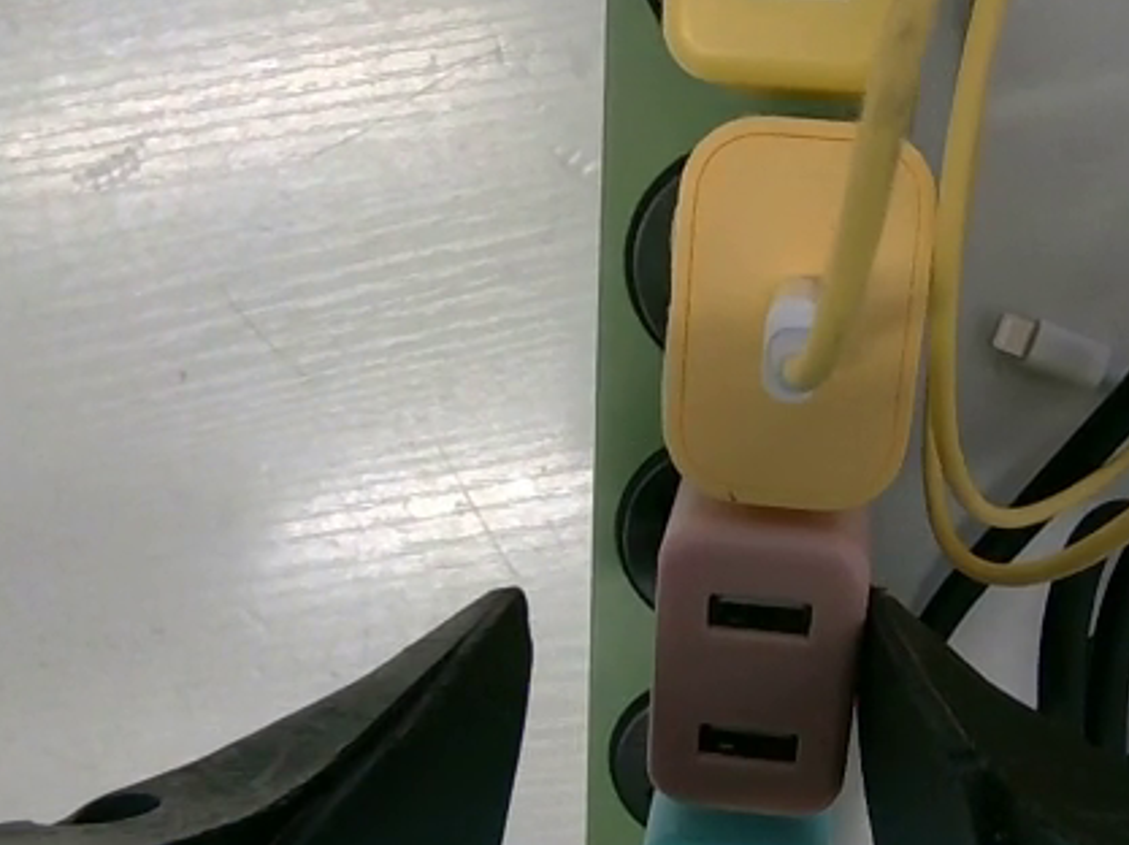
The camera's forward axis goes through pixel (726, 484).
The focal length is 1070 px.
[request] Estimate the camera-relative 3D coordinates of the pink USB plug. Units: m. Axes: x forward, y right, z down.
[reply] [0.131, 0.004, 0.012]
